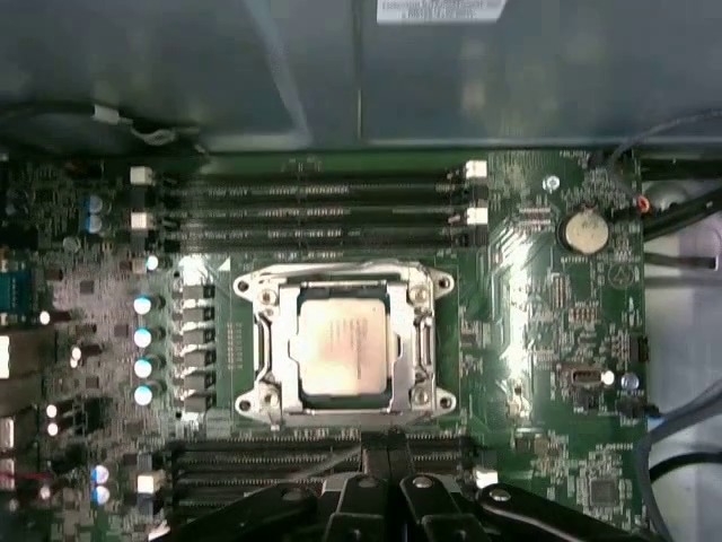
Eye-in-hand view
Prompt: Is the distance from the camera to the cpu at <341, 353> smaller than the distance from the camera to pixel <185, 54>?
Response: No.

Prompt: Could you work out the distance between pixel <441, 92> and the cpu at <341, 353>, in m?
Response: 0.115

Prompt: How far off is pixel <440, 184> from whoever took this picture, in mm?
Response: 208

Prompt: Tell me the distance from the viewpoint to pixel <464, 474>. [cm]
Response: 19.9

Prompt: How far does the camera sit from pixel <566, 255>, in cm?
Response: 21.1

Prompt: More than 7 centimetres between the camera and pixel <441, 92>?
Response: Yes.

